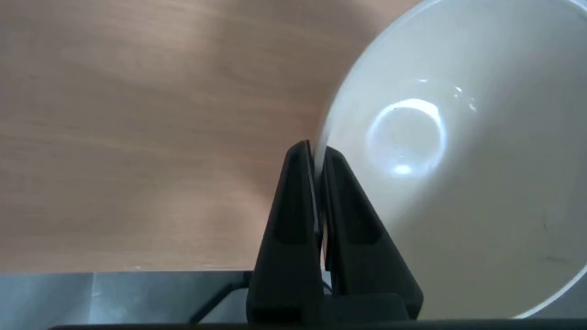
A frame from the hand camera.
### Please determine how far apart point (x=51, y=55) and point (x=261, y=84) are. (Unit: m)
0.112 m

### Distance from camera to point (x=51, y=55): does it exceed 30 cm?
no

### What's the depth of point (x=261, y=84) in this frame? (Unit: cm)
18.9 cm

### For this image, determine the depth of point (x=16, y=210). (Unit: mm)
150 mm

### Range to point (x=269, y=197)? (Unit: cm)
18.8 cm

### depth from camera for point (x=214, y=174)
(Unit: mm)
179 mm

